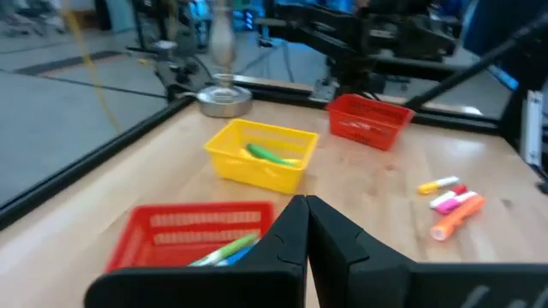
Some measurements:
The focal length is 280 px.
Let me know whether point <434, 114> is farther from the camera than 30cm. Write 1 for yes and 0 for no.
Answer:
1
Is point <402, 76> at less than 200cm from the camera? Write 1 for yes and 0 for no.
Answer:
1
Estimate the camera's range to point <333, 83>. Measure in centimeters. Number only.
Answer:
77.5
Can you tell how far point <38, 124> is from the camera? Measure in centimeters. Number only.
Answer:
226.9
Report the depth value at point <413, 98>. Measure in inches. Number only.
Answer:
25.4
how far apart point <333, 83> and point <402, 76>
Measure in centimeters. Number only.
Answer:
32.8
